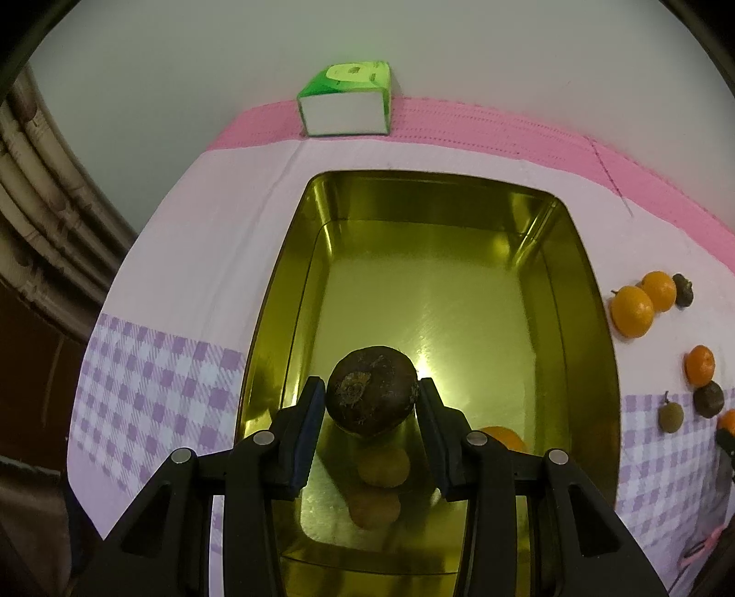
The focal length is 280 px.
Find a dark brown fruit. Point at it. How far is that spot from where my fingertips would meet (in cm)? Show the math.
Where the fingertips would meet: pixel (368, 384), depth: about 13.1 cm
Dark brown fruit: pixel (373, 384), depth: about 10.6 cm
Forward = object depth - fingertip depth = 10.6 - 13.1 = -2.5 cm
Right of the fingertips: about 0.2 cm
Down from the fingertips: about -0.7 cm
Total distance = sqrt(forward^2 + right^2 + down^2) = sqrt((-2.5)^2 + 0.2^2 + (-0.7)^2) = 2.6 cm
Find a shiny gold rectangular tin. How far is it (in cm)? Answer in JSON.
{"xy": [465, 274], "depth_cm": 18.1}
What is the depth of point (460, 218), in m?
0.191
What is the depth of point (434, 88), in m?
0.299
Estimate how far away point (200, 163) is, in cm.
28.2
